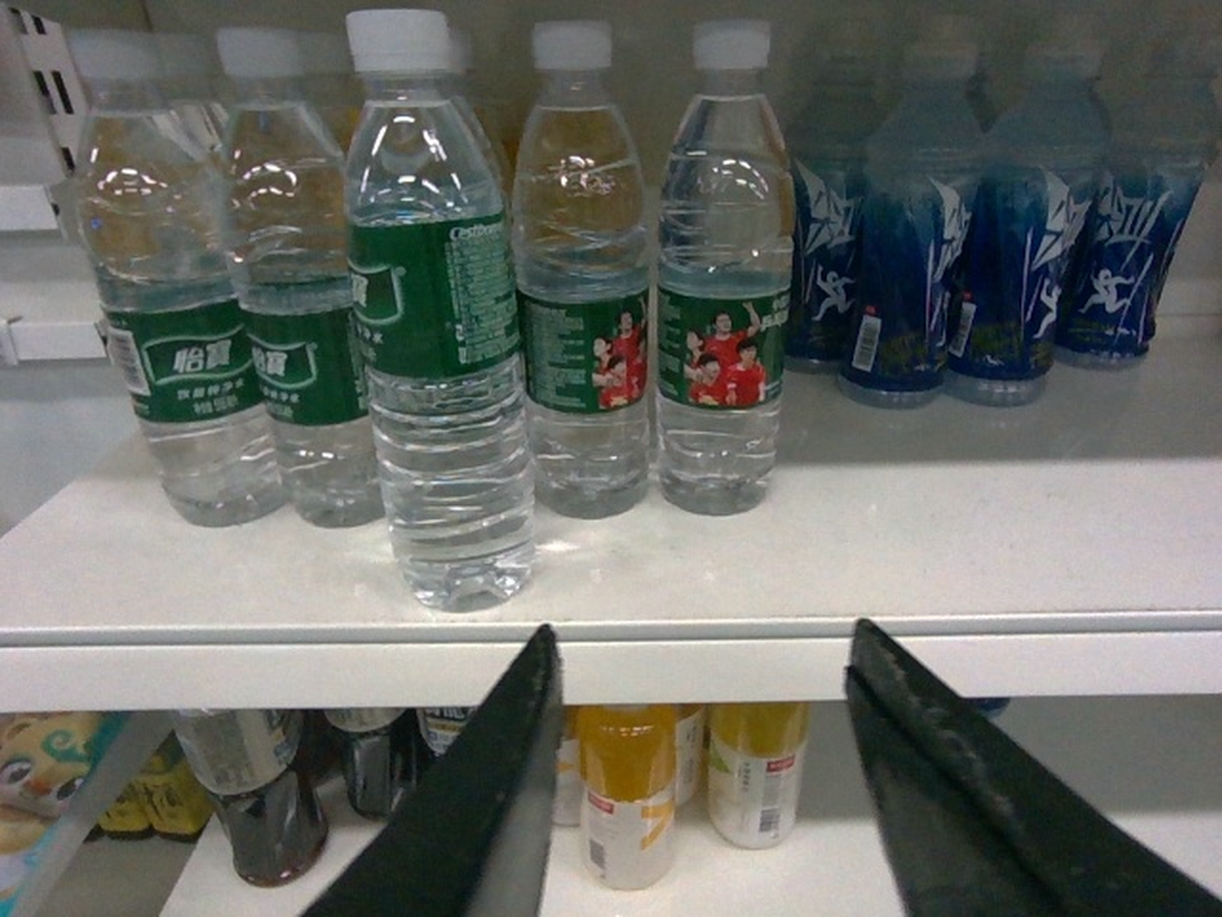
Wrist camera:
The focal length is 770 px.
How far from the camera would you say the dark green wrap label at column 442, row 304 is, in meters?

0.262

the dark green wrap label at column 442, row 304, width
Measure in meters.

0.055

